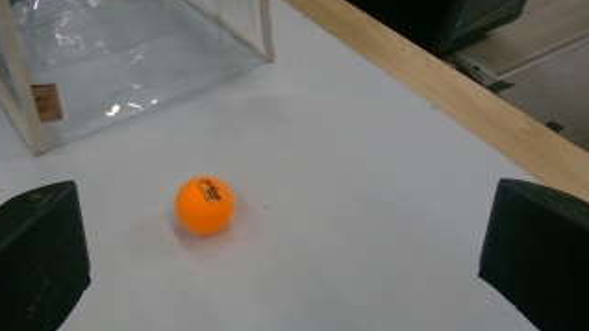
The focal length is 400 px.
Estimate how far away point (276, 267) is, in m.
0.27
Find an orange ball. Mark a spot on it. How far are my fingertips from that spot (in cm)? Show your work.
Where the fingertips would meet: pixel (286, 224), depth ~ 11.2 cm
Orange ball: pixel (204, 198), depth ~ 26.2 cm
Ahead = object depth - fingertip depth = 26.2 - 11.2 = 15.0 cm
Right of the fingertips ~ -4.1 cm
Down from the fingertips ~ -0.8 cm
Straight-line distance = sqrt(ahead**2 + right**2 + down**2) = sqrt(15.0**2 + (-4.1)**2 + (-0.8)**2) = 15.6 cm
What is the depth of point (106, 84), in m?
0.39
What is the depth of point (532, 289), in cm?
7.7
